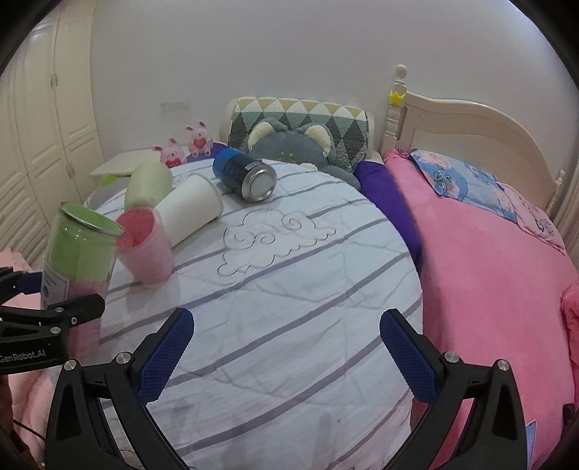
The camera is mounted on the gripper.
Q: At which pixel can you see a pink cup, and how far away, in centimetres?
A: (147, 250), 18.2 cm
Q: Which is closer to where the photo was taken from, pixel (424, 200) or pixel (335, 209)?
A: pixel (335, 209)
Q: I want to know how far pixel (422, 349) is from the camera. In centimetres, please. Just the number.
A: 6.9
